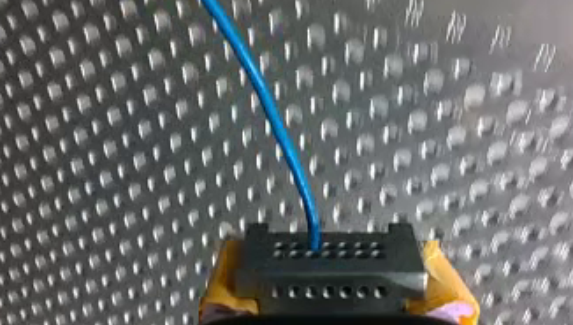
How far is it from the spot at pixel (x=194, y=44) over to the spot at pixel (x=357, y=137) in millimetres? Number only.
97

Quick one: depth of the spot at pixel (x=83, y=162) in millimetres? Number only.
330

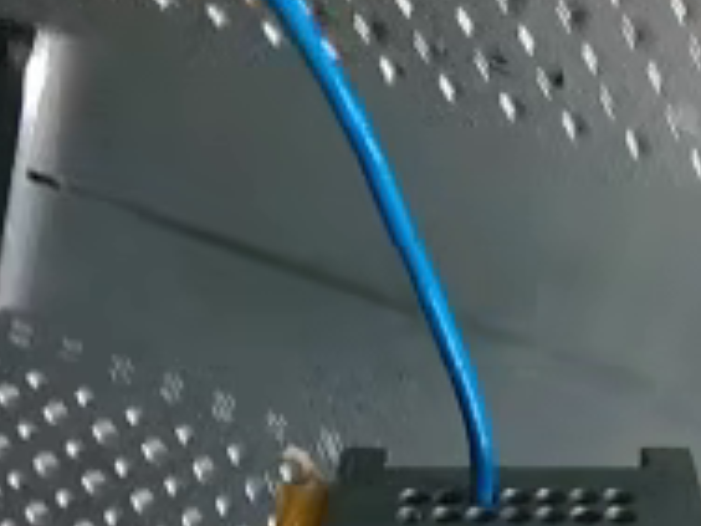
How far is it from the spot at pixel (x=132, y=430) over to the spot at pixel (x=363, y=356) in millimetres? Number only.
92

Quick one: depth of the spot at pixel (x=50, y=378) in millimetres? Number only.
413

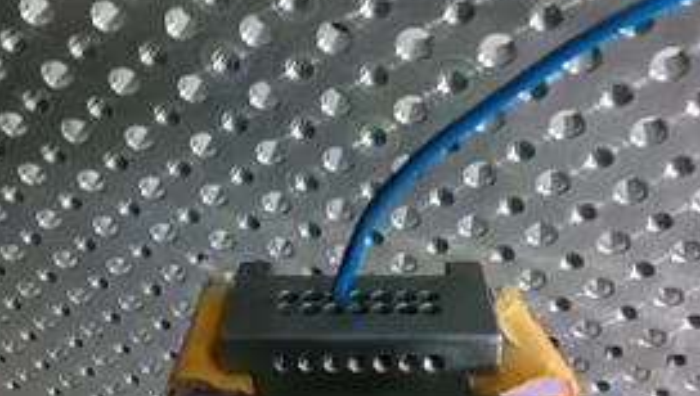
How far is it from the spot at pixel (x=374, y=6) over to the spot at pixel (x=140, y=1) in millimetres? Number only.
60

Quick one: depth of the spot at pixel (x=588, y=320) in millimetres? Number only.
248

